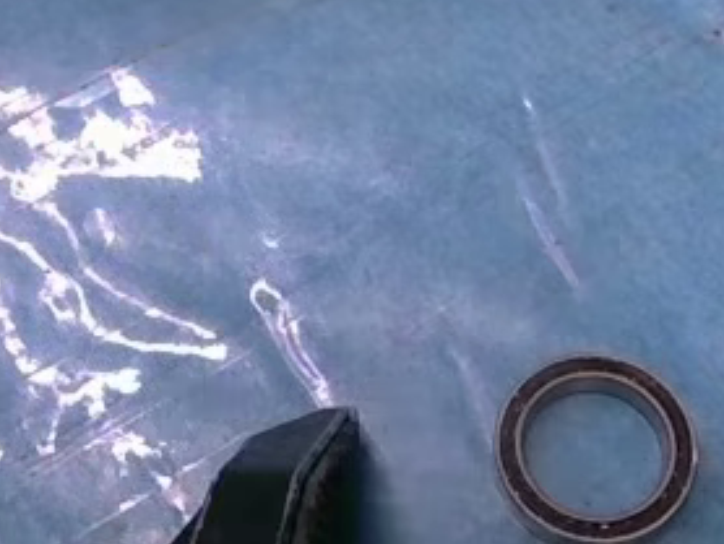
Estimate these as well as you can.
(1) Work out how far the spot at pixel (58, 217) is from the spot at pixel (371, 147). In meters, please. Leave out the unit.
Solution: 0.038
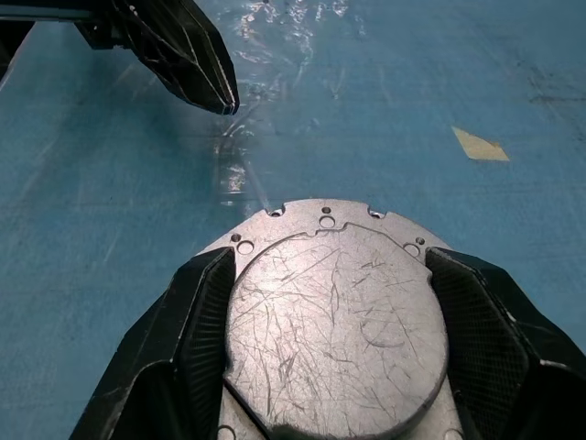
(2) Work out how far the lid at (335, 321) is from the spot at pixel (63, 178). In meters, please. Leave out the unit.
Solution: 0.148
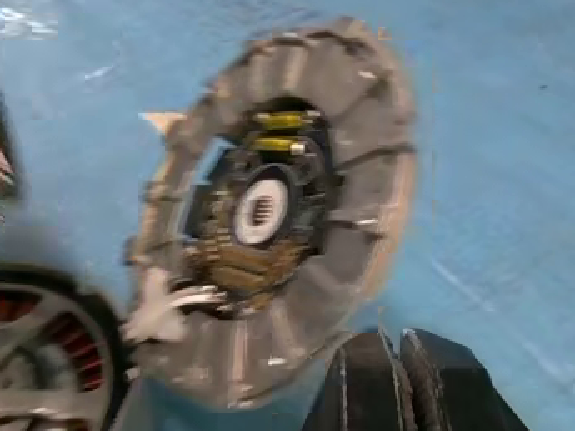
(3) Work out how far the spot at pixel (540, 49) is from the spot at pixel (572, 95). In meters, please. Leave out the unit.
Solution: 0.046
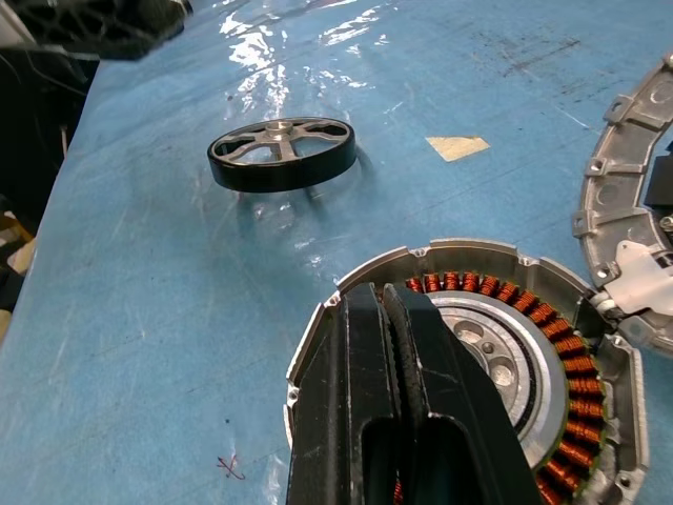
(4) Work out how far the rotor at (280, 154) is from the spot at pixel (42, 338). In meters, please. Leave out the unit.
Solution: 0.161
